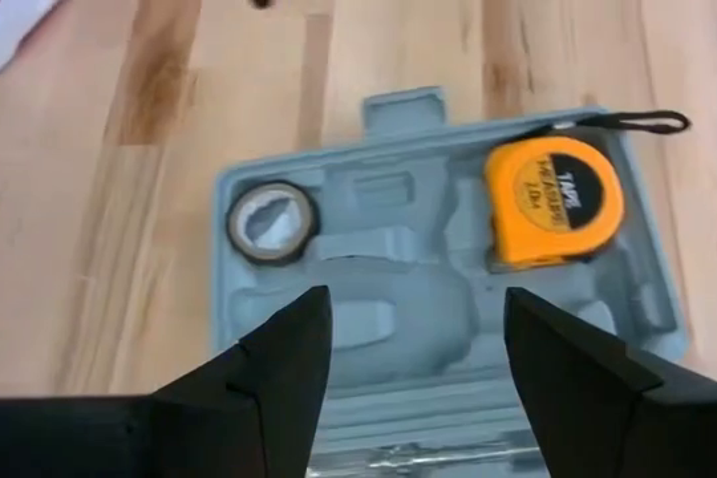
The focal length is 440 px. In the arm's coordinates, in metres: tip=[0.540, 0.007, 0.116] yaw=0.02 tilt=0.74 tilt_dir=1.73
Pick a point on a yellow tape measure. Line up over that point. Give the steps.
Yellow tape measure: pixel (553, 179)
Where the gripper would land: (441, 355)
Gap right in the picture ~ 0.054 m
Gap up in the picture ~ 0.075 m
Picture right, in the arm's axes = (cos(yaw), sin(yaw)) = (cos(0.02), sin(0.02)) = (1.000, 0.020)
Picture up, in the arm's axes = (-sin(yaw), cos(yaw)) = (-0.020, 1.000)
Move = gap right * picture right + gap up * picture up = 0.054 * (1.000, 0.020) + 0.075 * (-0.020, 1.000) = (0.052, 0.076) m
Goal = tip + move = (0.540, 0.007) + (0.052, 0.076) = (0.592, 0.083) m
Distance to move = sqrt(0.052**2 + 0.076**2) = 0.092 m
Lined up before moving (within 0.02 m)? 0.092 >= 0.02, so no
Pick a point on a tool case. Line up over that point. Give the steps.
Tool case: pixel (422, 404)
Where the gripper would land: (441, 355)
Gap right in the picture ~ -0.009 m
Gap up in the picture ~ -0.021 m
Picture right, in the arm's axes = (cos(yaw), sin(yaw)) = (cos(0.02), sin(0.02)) = (1.000, 0.020)
Picture up, in the arm's axes = (-sin(yaw), cos(yaw)) = (-0.020, 1.000)
Move = gap right * picture right + gap up * picture up = -0.009 * (1.000, 0.020) + (-0.021) * (-0.020, 1.000) = (-0.009, -0.021) m
Goal = tip + move = (0.540, 0.007) + (-0.009, -0.021) = (0.531, -0.014) m
Distance to move = sqrt((-0.009)**2 + (-0.021)**2) = 0.023 m
Lined up before moving (within 0.02 m)? 0.023 >= 0.02, so no
